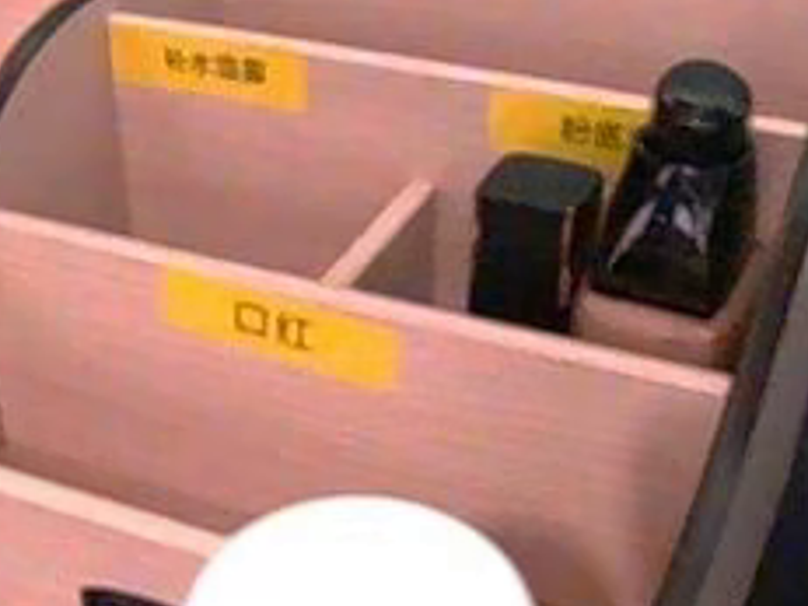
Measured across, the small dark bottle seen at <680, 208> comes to 0.023 m.
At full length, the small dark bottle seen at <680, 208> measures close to 0.041 m.
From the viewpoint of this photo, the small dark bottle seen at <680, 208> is 0.238 m away.
